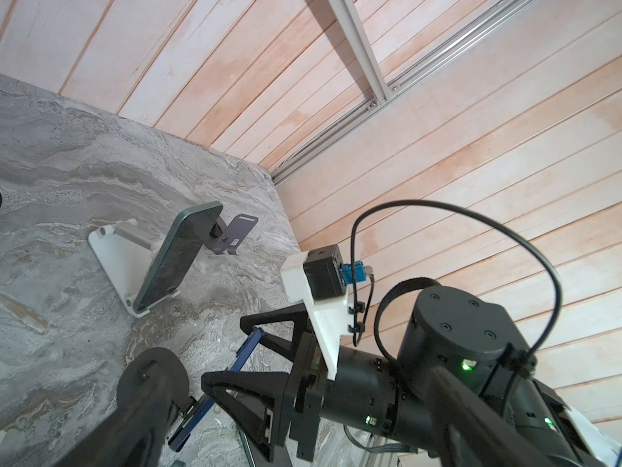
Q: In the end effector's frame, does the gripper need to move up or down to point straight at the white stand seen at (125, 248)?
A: down
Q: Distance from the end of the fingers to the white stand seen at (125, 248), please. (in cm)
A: 35.2 cm
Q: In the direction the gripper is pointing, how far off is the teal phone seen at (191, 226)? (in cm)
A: 20.7 cm
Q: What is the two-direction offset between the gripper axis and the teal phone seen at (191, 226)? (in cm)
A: left: 11.1 cm and down: 4.6 cm
